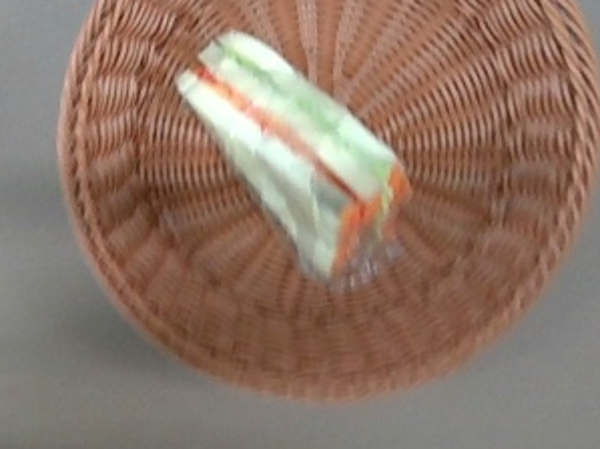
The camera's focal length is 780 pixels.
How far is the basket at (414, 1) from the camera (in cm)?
42.2
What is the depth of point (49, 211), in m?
0.494
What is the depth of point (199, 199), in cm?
47.3
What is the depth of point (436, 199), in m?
0.472
